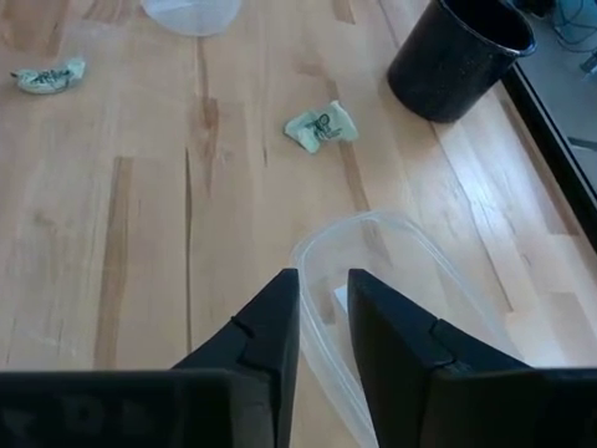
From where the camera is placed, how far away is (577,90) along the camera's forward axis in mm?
2651

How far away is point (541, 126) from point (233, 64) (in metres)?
0.32

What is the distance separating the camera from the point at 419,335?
0.07 meters

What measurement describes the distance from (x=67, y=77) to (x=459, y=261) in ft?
0.98

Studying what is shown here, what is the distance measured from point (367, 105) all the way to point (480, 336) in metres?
0.21

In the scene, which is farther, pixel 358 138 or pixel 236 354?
pixel 358 138

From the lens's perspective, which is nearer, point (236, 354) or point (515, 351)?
point (236, 354)

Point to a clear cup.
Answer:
[421, 280]

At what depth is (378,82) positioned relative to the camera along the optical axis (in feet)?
1.27

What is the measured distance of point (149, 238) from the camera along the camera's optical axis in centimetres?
23.1

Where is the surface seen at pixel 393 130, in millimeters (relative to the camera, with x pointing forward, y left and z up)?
(358, -84, 83)

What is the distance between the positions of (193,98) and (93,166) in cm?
9.2

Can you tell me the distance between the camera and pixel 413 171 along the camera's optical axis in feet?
1.11

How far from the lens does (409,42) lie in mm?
365

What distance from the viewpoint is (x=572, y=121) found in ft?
7.89

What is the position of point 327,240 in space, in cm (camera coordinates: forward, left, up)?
(27.2, -1.9, -1.1)

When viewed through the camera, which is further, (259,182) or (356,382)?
(259,182)

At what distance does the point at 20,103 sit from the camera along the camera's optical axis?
0.25m
